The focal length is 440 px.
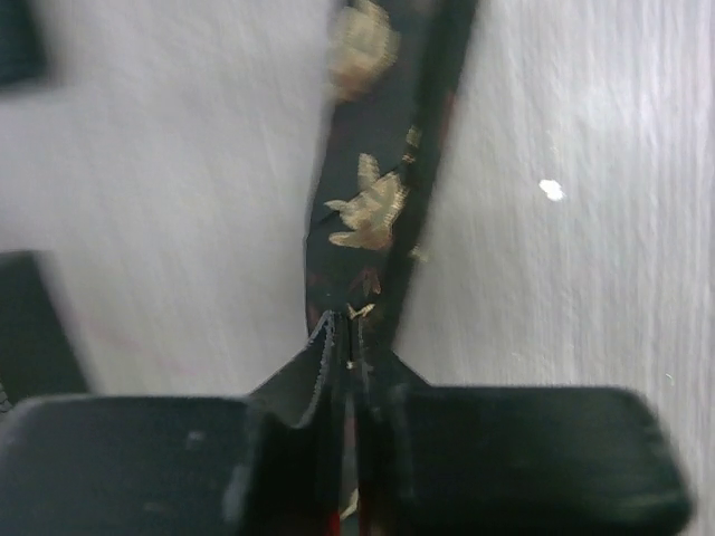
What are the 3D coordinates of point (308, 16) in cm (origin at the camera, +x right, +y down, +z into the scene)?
(-1.6, -8.3, 14.1)

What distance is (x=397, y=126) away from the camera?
0.131 m

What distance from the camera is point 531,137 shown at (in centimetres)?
13.5

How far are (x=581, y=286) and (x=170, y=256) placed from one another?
0.162 m

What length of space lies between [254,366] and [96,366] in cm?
9.5

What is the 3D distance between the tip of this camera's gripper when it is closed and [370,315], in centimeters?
0.8

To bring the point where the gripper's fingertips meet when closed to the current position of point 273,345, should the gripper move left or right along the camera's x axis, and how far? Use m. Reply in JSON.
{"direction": "left", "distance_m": 0.034}

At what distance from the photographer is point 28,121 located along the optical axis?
0.610 ft

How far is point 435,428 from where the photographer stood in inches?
1.28

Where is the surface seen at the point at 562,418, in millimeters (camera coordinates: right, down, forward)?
(15, 11, 33)

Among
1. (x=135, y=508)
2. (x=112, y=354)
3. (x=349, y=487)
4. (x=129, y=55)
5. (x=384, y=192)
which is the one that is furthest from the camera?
(x=112, y=354)

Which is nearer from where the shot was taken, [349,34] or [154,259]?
[349,34]

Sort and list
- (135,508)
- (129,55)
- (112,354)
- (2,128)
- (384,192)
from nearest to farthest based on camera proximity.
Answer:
(135,508)
(384,192)
(129,55)
(2,128)
(112,354)

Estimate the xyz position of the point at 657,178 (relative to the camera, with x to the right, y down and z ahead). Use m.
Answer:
(0.089, -0.028, 0.130)

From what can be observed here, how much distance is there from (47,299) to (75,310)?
1.3 centimetres

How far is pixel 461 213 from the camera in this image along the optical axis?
0.149 meters

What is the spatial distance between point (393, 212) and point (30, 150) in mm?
168

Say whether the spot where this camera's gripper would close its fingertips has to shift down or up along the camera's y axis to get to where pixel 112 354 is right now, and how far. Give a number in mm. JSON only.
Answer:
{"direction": "down", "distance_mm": 24}

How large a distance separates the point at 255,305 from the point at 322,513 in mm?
126

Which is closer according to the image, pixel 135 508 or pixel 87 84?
pixel 135 508

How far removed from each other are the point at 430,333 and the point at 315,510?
11.1 centimetres

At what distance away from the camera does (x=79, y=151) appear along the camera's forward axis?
18.4cm

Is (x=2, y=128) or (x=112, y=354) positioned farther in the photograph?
(x=112, y=354)

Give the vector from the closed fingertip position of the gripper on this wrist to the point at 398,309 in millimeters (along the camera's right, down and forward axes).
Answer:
(18, -4, 15)

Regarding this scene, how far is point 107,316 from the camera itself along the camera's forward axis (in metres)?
0.212

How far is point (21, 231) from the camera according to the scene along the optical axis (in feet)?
0.684

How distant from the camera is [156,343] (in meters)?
0.209
